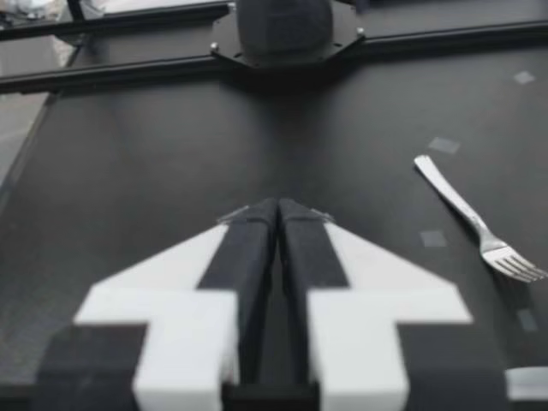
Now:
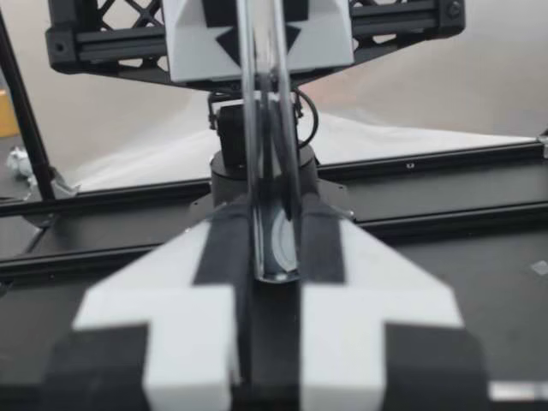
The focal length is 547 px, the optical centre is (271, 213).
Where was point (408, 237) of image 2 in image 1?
[411, 53]
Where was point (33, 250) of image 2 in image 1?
[73, 64]
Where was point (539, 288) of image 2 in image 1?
[519, 93]
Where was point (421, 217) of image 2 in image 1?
[424, 35]
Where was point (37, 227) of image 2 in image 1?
[71, 45]
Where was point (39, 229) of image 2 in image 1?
[74, 48]
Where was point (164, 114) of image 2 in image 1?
out of view
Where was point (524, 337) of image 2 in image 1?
[498, 129]
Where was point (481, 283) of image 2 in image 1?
[470, 89]
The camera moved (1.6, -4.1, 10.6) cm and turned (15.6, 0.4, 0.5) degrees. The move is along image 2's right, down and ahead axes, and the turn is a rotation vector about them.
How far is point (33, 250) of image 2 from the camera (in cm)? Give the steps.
Match in image 1: (73, 64)
Lens distortion: small
Corrected for the turn = (73, 64) rotated by (-15.6, -0.4, -0.5) degrees = (75, 218)
Shift in x = 75 − 33 = 42 px
Pixels from centre = 75 − 271 = -196 px
Depth = (focal length × move right − pixels from centre × move ahead) ÷ shift = (547 × 1.6 − (-196) × 10.6) ÷ 42 = (875.2 − (-2077.6)) ÷ 42 = 2952.8 ÷ 42 = 70.3 cm
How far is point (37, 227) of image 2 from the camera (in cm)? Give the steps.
Match in image 1: (71, 45)
Lens distortion: small
Corrected for the turn = (71, 45) rotated by (-15.6, -0.4, -0.5) degrees = (75, 200)
Shift in x = 75 − 37 = 38 px
Pixels from centre = 75 − 271 = -196 px
Depth = (focal length × move right − pixels from centre × move ahead) ÷ shift = (547 × 1.6 − (-196) × 10.6) ÷ 38 = (875.2 − (-2077.6)) ÷ 38 = 2952.8 ÷ 38 = 77.7 cm
